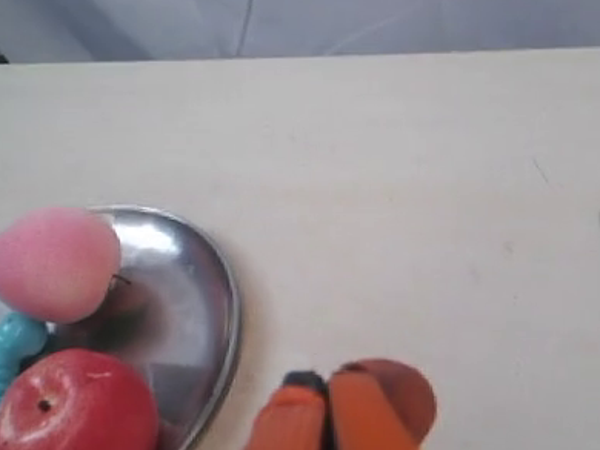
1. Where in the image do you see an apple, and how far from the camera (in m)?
x=76, y=427, 0.374m
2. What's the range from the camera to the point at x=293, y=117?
0.640m
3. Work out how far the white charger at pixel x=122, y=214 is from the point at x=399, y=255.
White charger not found
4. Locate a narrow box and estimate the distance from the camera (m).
No narrow box visible
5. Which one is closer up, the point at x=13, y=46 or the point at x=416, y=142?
The point at x=416, y=142
